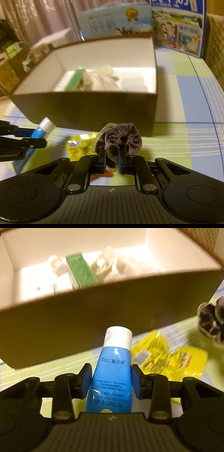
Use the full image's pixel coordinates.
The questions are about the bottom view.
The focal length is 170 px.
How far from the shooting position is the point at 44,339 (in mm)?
179

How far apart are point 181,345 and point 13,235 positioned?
1.250 feet

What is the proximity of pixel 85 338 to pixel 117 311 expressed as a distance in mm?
56

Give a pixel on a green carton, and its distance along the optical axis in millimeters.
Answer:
(80, 271), 243 millimeters

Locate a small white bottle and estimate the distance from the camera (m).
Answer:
(57, 264), 0.301 m

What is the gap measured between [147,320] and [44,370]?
16.2 centimetres

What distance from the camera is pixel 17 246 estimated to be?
0.894 feet

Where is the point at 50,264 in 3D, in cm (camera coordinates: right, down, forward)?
(-13.1, -15.7, 31.0)

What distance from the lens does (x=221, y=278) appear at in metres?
0.203

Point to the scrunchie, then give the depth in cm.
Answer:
(213,319), 18.4 cm

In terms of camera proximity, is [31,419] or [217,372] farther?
[217,372]

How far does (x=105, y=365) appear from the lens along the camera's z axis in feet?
0.466

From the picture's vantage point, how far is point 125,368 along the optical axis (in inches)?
5.58

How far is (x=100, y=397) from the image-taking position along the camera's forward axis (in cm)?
12.5

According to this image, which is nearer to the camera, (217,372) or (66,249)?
(217,372)

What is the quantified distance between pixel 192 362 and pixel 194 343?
6.5 centimetres

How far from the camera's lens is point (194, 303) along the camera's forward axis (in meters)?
0.240

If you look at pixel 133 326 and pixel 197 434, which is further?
pixel 133 326

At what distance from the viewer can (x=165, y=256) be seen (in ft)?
1.085

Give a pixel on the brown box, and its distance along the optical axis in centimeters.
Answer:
(72, 319), 16.8 centimeters

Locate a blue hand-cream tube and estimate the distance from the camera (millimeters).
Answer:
(113,364), 142 millimeters

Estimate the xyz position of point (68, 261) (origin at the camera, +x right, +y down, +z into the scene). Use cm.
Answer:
(-7.5, -13.3, 25.6)
